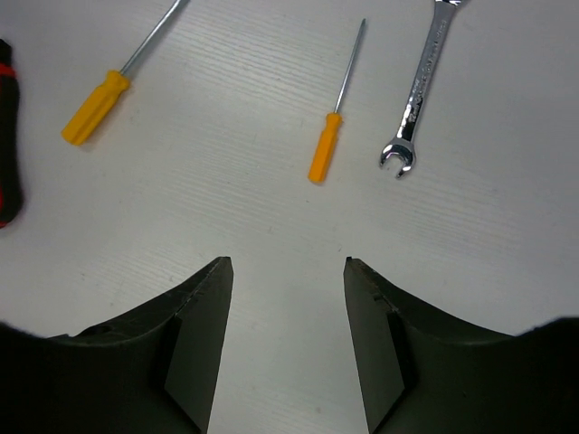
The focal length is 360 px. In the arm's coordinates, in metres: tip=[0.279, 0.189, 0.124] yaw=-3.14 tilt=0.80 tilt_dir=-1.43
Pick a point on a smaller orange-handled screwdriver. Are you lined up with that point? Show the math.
Smaller orange-handled screwdriver: at (326, 149)
Spot straight below the gripper: (312, 233)
Offset right in the image ≈ 0.011 m
Offset up in the image ≈ 0.062 m
Image right, in the arm's axes = (cos(yaw), sin(yaw)) = (cos(-3.14), sin(-3.14)) = (-1.000, -0.002)
Image up, in the arm's axes = (-sin(yaw), cos(yaw)) = (0.002, -1.000)
Move = offset right × image right + offset up × image up = 0.011 × (-1.000, -0.002) + 0.062 × (0.002, -1.000) = (-0.011, -0.062) m
New position = tip + move = (0.279, 0.189) + (-0.011, -0.062) = (0.268, 0.127) m
Length of the move = √((-0.011)² + (-0.062)²) = 0.063 m
Lined up (within 0.02 m)? 0.063 ≥ 0.02, so no
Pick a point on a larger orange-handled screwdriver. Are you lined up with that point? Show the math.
Larger orange-handled screwdriver: at (95, 108)
Spot straight below the gripper: (312, 233)
Offset right in the image ≈ -0.164 m
Offset up in the image ≈ 0.097 m
Image right, in the arm's axes = (cos(yaw), sin(yaw)) = (cos(-3.14), sin(-3.14)) = (-1.000, -0.002)
Image up, in the arm's axes = (-sin(yaw), cos(yaw)) = (0.002, -1.000)
Move = offset right × image right + offset up × image up = -0.164 × (-1.000, -0.002) + 0.097 × (0.002, -1.000) = (0.164, -0.097) m
New position = tip + move = (0.279, 0.189) + (0.164, -0.097) = (0.443, 0.092) m
Length of the move = √(0.164² + (-0.097)²) = 0.191 m
Lined up (within 0.02 m)? 0.191 ≥ 0.02, so no
